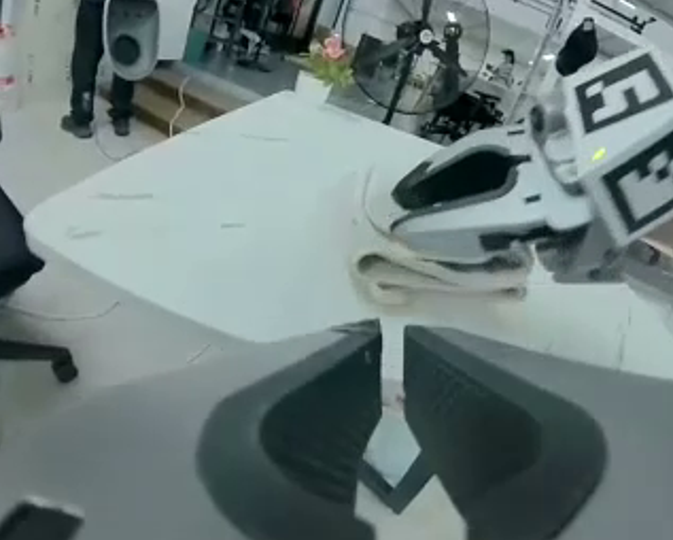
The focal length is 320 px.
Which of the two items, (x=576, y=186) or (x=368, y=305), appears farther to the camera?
(x=368, y=305)

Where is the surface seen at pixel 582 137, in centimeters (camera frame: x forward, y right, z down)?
(12.1, 12.3, -6.0)

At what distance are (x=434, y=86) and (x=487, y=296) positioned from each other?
1.463 metres

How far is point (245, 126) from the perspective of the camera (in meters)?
0.458

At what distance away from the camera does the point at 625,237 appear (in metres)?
0.132

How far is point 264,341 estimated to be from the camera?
0.202 m

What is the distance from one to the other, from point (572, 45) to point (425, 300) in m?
1.373

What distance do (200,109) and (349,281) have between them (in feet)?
7.691

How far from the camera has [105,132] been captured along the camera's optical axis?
1718mm

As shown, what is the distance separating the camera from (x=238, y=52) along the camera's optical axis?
10.590ft

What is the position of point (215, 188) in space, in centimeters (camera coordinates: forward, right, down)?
(31.1, -12.3, -7.7)

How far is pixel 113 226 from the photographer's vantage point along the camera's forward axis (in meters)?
0.226

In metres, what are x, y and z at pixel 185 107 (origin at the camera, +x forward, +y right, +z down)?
(2.074, -1.146, -1.113)

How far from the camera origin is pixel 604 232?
0.138 metres

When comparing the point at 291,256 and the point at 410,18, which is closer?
the point at 291,256

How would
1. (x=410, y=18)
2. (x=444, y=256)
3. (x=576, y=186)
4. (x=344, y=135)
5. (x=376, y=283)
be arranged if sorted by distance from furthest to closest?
(x=410, y=18) → (x=344, y=135) → (x=376, y=283) → (x=444, y=256) → (x=576, y=186)

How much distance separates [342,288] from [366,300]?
21 millimetres

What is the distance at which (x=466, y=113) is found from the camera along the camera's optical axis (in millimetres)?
2506

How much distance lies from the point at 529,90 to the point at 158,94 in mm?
2641

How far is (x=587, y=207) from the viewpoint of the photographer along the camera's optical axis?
0.134m

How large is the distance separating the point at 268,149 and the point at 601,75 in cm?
39.2

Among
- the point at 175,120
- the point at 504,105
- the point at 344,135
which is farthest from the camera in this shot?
the point at 504,105
